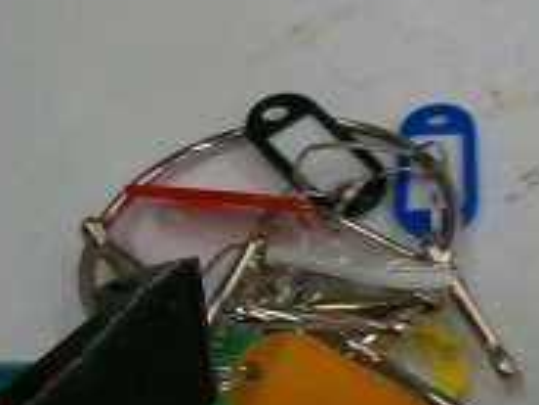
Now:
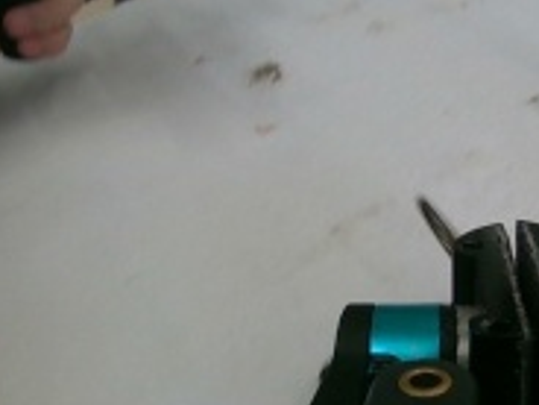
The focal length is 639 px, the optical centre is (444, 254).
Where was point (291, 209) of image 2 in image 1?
[240, 3]
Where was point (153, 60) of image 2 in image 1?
out of view
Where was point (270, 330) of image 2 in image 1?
[208, 133]
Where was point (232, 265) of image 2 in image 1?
[161, 58]
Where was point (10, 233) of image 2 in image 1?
out of view
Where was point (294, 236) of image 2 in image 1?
[243, 32]
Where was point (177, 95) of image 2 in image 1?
out of view
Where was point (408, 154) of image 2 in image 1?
out of view
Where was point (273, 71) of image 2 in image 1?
out of view
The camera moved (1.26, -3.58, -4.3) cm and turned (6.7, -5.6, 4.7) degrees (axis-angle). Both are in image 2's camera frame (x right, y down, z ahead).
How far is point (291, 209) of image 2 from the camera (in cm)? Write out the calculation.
Match in image 1: (240, 3)
Lens distortion: small
Without the rotation = (240, 3) rotated by (-6.7, 5.6, -4.7) degrees = (297, 105)
Parallax in y = 105 - 209 = -104 px
Pixels from centre = 105 - 254 = -149 px
Depth = (focal length · move down - pixels from centre · move ahead) / parallax = (639 · (-3.58) - (-149) · (-4.3)) / (-104) = (-2287.62 - 640.7) / (-104) = -2928.32 / (-104) = 28.2 cm
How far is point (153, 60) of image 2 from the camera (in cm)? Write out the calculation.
Match in image 1: out of view, so can't triangulate
Estimated depth ≈ 39.1 cm
